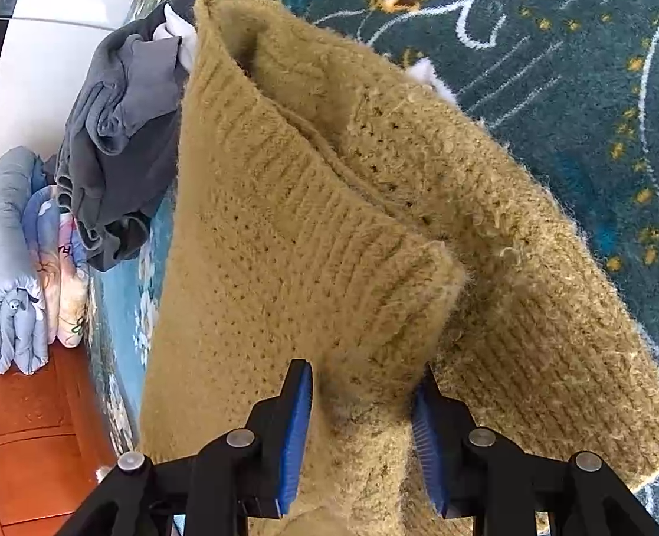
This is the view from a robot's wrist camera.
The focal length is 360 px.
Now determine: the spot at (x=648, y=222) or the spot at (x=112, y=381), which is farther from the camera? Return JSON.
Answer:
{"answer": "spot at (x=112, y=381)"}
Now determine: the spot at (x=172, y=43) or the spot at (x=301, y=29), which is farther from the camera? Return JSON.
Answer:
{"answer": "spot at (x=172, y=43)"}
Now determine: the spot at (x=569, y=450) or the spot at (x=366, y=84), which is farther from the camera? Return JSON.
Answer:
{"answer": "spot at (x=366, y=84)"}
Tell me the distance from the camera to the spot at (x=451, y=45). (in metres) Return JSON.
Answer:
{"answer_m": 0.117}
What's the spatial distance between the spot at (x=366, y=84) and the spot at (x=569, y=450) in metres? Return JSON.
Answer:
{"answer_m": 0.145}
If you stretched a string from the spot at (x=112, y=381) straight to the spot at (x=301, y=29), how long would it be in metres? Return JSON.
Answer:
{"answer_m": 0.875}
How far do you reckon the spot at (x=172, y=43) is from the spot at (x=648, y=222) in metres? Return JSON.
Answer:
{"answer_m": 0.370}
